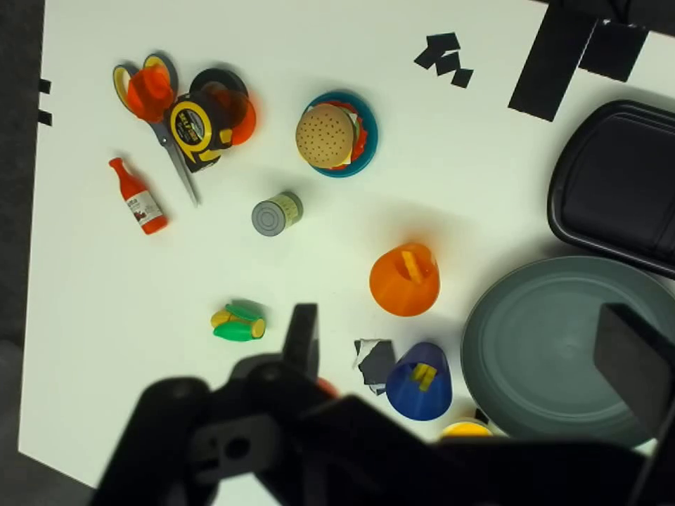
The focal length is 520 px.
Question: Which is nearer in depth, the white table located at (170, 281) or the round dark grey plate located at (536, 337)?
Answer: The round dark grey plate.

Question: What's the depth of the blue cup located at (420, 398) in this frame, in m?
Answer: Approximately 0.628 meters.

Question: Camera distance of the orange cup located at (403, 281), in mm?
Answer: Approximately 634 millimeters.

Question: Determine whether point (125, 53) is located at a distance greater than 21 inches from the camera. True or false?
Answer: True.

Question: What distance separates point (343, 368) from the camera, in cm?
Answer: Approximately 70.9 centimeters.

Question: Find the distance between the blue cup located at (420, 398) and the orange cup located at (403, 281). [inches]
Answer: Approximately 5.7 inches.

